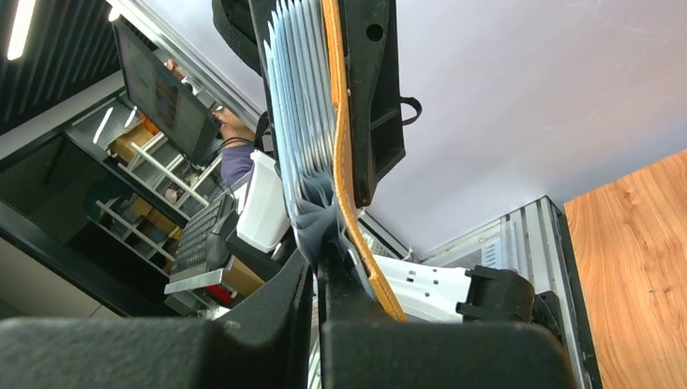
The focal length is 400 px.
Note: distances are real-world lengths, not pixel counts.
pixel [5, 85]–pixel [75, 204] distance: 133.1 cm
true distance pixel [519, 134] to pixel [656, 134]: 18.4 cm
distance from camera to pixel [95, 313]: 368.4 cm
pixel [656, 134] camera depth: 59.2 cm
